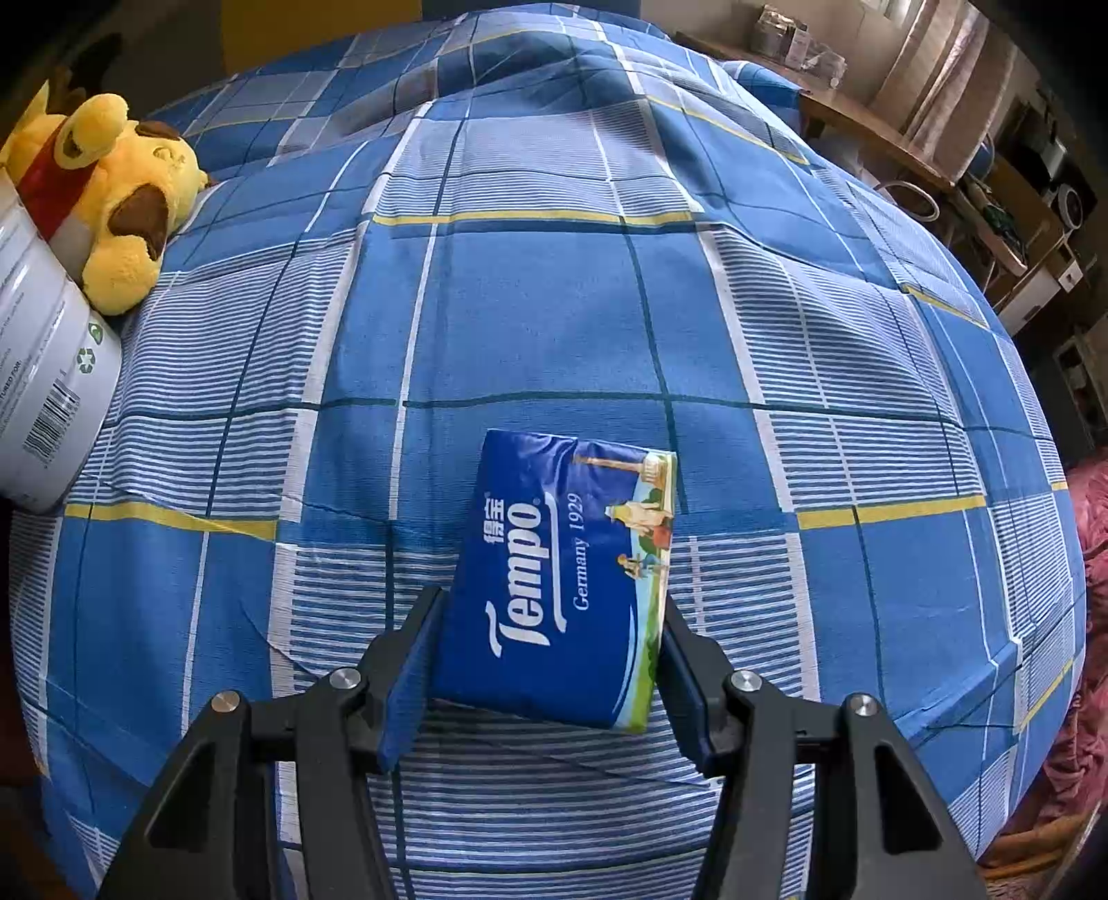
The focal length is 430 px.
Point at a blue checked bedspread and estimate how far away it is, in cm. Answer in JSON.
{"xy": [528, 217], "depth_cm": 18.1}
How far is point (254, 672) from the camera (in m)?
0.104
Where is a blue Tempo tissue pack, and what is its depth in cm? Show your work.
Location: (552, 626)
Opposite edges: (458, 564), (665, 594)
Size in the image = √((665 − 458)² + (594 − 564)²) = 209 px
Actual size ≈ 5.0 cm
Depth = focal length × actual size / size in the image = 430 × 5.0 / 209 = 10.3 cm
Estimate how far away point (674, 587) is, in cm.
12.5
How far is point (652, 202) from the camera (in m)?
0.188
